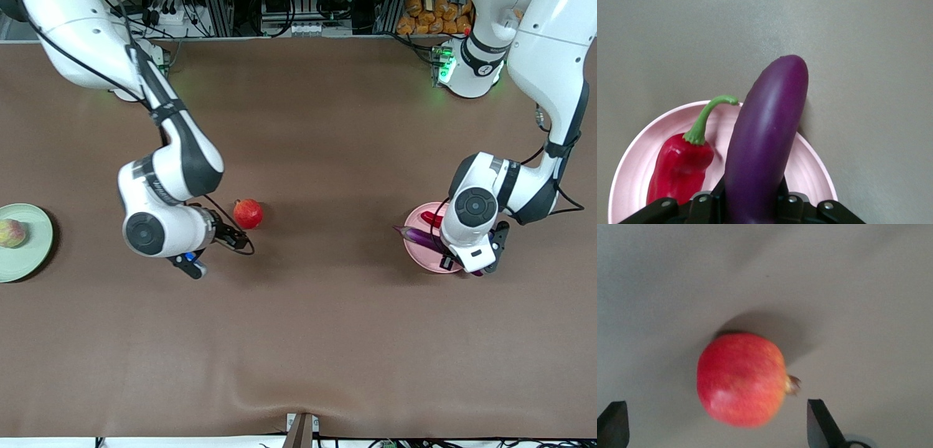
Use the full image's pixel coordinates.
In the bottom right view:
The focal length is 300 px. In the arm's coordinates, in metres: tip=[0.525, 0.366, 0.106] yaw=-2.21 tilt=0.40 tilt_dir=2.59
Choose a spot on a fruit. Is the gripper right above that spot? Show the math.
Fruit: pixel (742, 380)
Spot straight below the gripper: (718, 301)
Error right in the picture ≈ 0.016 m
Error up in the picture ≈ -0.034 m
Picture right, in the arm's axes = (cos(yaw), sin(yaw)) = (cos(-2.21), sin(-2.21)) = (-0.597, -0.803)
Picture up, in the arm's axes = (-sin(yaw), cos(yaw)) = (0.803, -0.597)
Move = error right · picture right + error up · picture up = 0.016 · (-0.597, -0.803) + (-0.034) · (0.803, -0.597) = (-0.037, 0.007) m
Goal = tip + move = (0.525, 0.366) + (-0.037, 0.007) = (0.488, 0.373) m
Length of the move = √((-0.037)² + 0.007²) = 0.038 m
Lined up (within 0.02 m)? 0.038 ≥ 0.02, so no
